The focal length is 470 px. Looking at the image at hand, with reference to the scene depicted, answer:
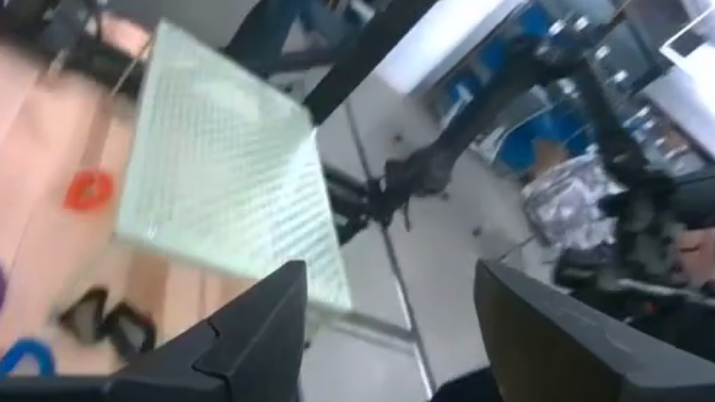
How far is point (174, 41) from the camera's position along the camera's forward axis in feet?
1.69

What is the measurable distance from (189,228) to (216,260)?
3.2cm

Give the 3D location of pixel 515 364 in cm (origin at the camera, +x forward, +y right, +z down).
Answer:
(8.7, 2.9, 3.0)

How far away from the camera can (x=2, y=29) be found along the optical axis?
1.701ft

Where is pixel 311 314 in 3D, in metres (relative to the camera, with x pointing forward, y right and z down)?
(0.420, -0.042, 0.101)

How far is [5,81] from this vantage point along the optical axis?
491 mm

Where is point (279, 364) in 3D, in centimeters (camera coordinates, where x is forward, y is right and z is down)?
(7.9, -1.3, 2.7)

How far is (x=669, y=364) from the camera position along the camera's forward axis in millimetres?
61

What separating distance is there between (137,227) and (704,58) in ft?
18.80

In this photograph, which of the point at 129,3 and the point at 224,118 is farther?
the point at 129,3

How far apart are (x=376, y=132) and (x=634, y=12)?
3.24 metres

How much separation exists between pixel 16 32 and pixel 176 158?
12.38 inches

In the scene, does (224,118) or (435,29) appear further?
(435,29)

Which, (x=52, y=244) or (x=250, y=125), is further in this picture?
(x=250, y=125)

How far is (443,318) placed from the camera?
2.61 meters

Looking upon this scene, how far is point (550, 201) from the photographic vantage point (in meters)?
3.47

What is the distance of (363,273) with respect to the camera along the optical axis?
238.0cm

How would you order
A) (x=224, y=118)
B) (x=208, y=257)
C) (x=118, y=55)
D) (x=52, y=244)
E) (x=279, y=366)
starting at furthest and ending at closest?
1. (x=118, y=55)
2. (x=224, y=118)
3. (x=52, y=244)
4. (x=208, y=257)
5. (x=279, y=366)

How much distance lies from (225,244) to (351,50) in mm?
362

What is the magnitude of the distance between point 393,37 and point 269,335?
1.947 feet

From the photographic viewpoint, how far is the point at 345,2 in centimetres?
288.0

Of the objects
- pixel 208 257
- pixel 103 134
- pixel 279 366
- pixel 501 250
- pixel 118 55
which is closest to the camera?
pixel 279 366

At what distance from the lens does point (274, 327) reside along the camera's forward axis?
75mm
